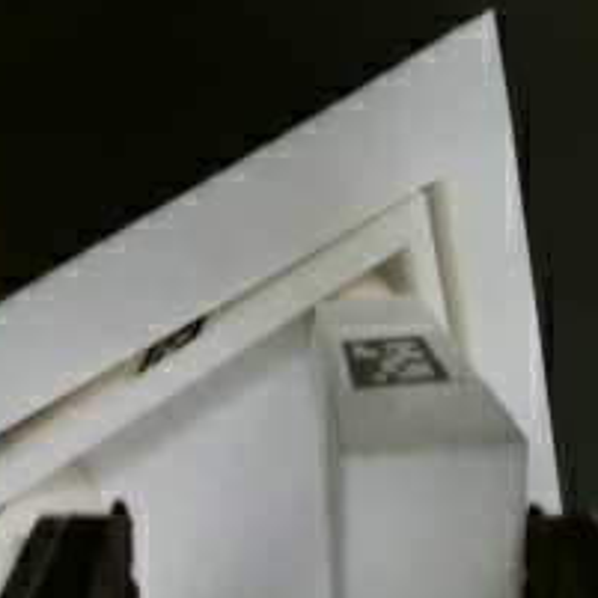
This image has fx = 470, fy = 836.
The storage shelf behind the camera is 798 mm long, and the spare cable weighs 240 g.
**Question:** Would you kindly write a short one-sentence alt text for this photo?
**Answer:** A pale block with a patterned marker rests inside a white frame against a dark background.

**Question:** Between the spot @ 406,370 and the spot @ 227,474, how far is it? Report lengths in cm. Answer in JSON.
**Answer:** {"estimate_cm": 8.4}

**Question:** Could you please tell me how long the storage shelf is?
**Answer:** 798 mm

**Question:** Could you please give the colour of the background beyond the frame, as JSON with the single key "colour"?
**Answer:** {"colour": "black"}

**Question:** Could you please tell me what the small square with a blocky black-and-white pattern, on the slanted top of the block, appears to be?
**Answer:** A printed fiducial marker

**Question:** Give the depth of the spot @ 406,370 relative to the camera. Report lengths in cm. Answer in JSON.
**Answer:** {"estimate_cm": 10.5}

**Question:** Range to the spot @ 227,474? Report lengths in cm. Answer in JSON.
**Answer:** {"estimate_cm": 16.8}

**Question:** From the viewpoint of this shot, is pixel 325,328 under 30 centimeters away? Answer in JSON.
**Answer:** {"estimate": true}

